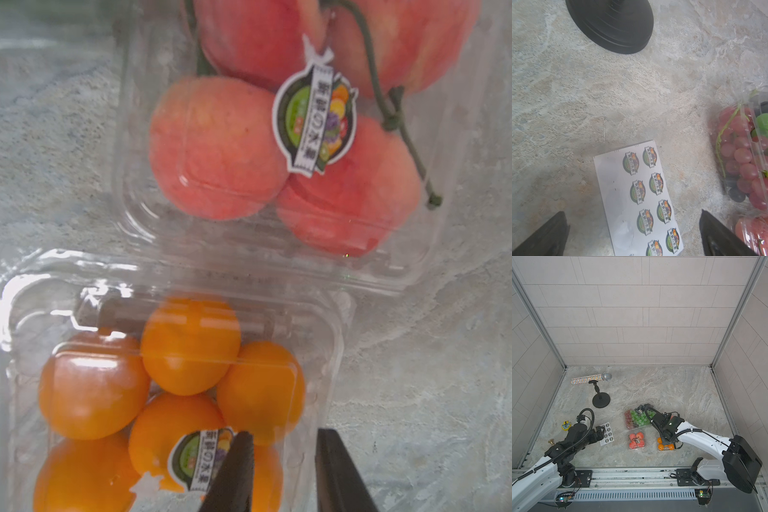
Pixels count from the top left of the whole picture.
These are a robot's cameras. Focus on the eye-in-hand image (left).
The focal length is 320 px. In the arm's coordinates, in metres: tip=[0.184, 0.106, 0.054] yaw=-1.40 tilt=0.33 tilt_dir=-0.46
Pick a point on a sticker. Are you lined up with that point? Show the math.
Sticker: at (193, 458)
Spot straight below the gripper: (263, 360)
Error right in the picture ≈ -0.030 m
Error up in the picture ≈ -0.019 m
Picture right, in the arm's axes = (cos(yaw), sin(yaw)) = (cos(-1.40), sin(-1.40)) = (0.170, -0.985)
Picture up, in the arm's axes = (-sin(yaw), cos(yaw)) = (0.985, 0.170)
Move = error right × picture right + error up × picture up = -0.030 × (0.170, -0.985) + (-0.019) × (0.985, 0.170) = (-0.024, 0.026) m
Goal = tip + move = (0.184, 0.106) + (-0.024, 0.026) = (0.160, 0.132) m
Distance to move = √((-0.024)² + 0.026²) = 0.035 m
Lined up (within 0.02 m)? 0.035 ≥ 0.02, so no
